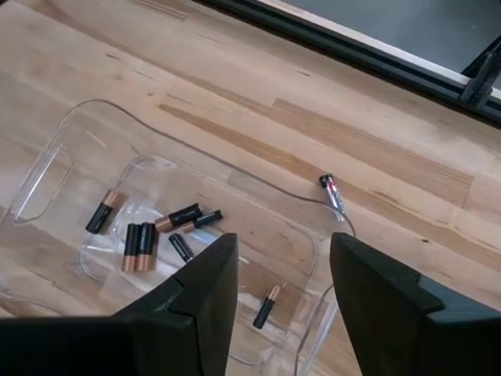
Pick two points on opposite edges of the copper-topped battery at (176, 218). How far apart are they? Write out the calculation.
True size ≈ 4.9 cm
Opposite edges: (157, 227), (199, 209)
Size in the image = sqrt((199 - 157)^2 + (227 - 209)^2) = 46 px
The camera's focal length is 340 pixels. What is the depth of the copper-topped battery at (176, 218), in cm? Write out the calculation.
Distance from the camera = focal length * true size / size in the image = 340 * 4.9 / 46 = 36.2 cm
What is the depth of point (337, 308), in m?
0.336
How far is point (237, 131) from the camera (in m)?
0.378
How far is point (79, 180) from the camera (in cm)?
37.5
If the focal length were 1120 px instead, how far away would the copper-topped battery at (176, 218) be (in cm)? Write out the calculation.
Distance from the camera = focal length * true size / size in the image = 1120 * 4.9 / 46 = 119.3 cm
